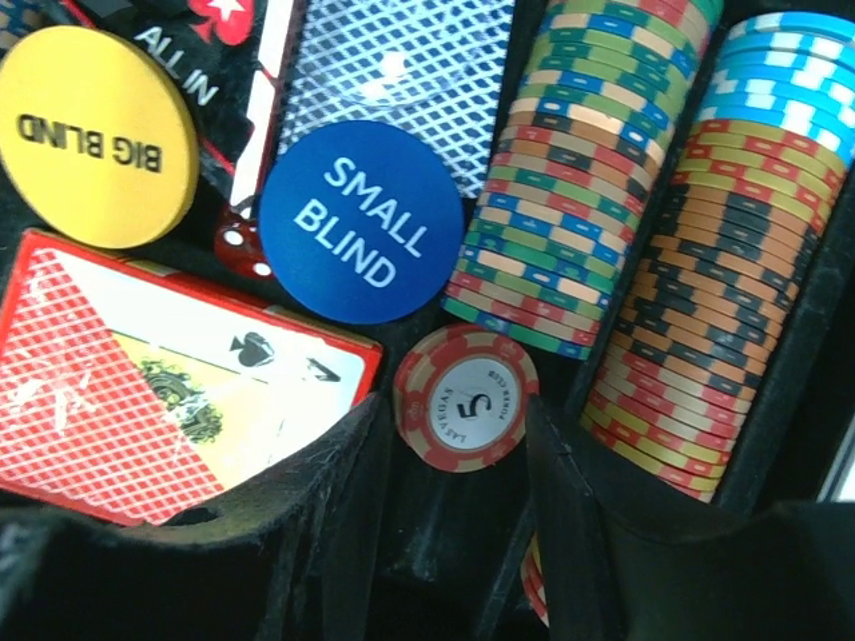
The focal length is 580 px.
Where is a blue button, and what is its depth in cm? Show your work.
Location: (360, 203)
Endpoints: (259, 223), (462, 223)
Apparent size = 462 - 259 = 203 px
Physical size ≈ 4.8 cm
Distance from the camera = focal length * physical size / apparent size = 580 * 4.8 / 203 = 13.7 cm
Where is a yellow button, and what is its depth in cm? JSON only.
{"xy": [91, 120], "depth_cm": 12.6}
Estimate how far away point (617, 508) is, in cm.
7.6
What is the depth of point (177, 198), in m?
0.130
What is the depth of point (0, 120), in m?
0.129
